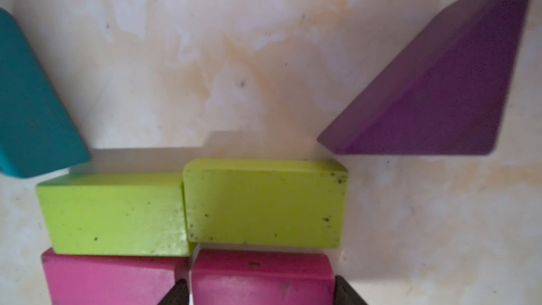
[request] Suppose the purple triangle at column 438, row 84 and the teal triangle at column 6, row 95 switched positions. On which side of the teal triangle at column 6, row 95 would the purple triangle at column 438, row 84 then be, left or right?
A) right
B) left
[reply] B)
[request] With x set to the purple triangle at column 438, row 84's center column, would img[:, x:] contain the teal triangle at column 6, row 95's center?
A) yes
B) no
[reply] B)
